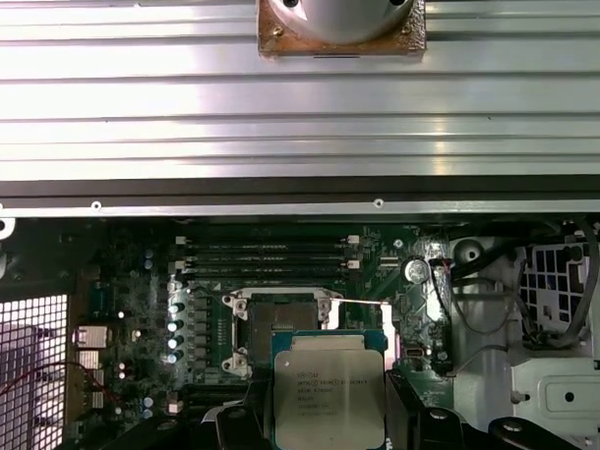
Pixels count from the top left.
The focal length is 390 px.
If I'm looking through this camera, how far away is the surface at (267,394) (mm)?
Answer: 129 mm
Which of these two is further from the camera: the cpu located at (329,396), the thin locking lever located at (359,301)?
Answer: the thin locking lever
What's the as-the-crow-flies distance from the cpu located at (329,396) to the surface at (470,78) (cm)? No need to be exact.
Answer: 34 cm
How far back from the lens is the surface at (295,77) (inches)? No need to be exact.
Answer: 15 in
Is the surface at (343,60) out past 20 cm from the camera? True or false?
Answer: true
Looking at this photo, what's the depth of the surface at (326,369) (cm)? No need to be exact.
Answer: 14 cm
